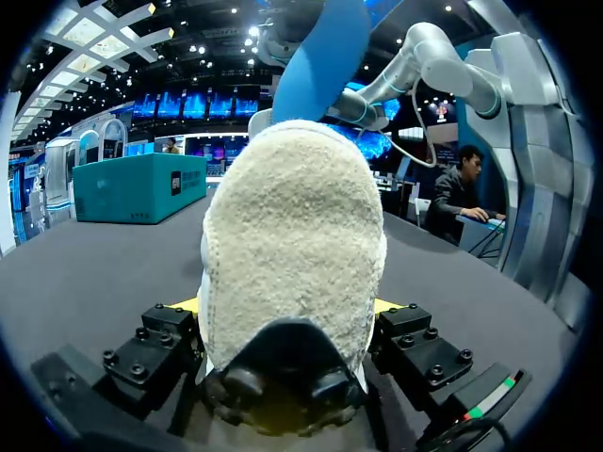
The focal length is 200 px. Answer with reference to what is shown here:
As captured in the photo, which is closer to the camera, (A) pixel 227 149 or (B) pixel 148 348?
(B) pixel 148 348

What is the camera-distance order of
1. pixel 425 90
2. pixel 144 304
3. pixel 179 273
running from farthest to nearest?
pixel 425 90
pixel 179 273
pixel 144 304

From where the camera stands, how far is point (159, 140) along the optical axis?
444.8 centimetres

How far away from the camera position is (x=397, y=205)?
2422 mm

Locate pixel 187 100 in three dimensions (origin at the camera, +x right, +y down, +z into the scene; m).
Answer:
(-3.117, -3.604, 4.271)

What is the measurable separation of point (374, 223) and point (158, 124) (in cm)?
649.0

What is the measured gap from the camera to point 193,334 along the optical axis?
69 mm

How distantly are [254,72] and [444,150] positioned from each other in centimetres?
534.1

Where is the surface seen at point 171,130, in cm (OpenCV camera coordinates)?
(-357.7, -273.8, 444.0)

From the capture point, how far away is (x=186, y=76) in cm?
391.9

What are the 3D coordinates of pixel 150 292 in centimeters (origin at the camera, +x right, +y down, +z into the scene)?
(-13.6, 6.3, 14.3)

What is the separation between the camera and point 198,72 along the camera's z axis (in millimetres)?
3945

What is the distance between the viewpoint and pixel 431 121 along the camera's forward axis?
3650 millimetres

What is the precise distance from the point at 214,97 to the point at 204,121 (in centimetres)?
76.4

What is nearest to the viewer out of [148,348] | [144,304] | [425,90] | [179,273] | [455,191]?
[148,348]

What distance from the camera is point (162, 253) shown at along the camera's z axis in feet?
0.721

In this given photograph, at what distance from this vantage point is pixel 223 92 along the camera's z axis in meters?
4.538

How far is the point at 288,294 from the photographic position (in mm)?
52

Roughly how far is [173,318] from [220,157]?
19.031 feet

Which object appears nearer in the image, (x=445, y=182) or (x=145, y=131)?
(x=445, y=182)

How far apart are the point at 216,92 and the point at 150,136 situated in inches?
91.50

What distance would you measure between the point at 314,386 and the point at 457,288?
235 mm

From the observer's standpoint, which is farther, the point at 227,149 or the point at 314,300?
the point at 227,149
